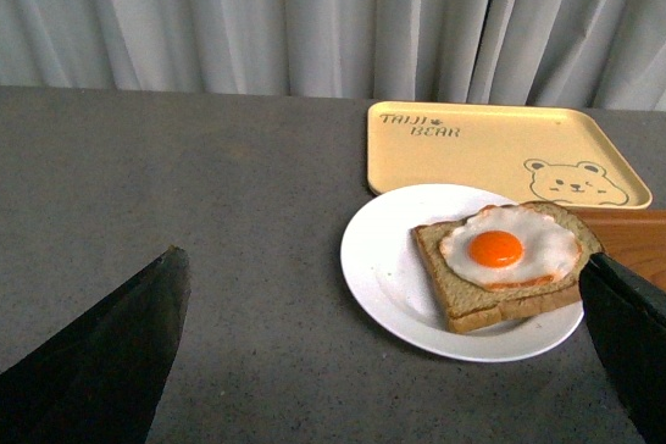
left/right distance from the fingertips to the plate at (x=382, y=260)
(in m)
0.031m right
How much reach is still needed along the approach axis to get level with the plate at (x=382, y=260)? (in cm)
24.7cm
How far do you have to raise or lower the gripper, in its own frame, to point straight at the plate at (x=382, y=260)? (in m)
0.215m down
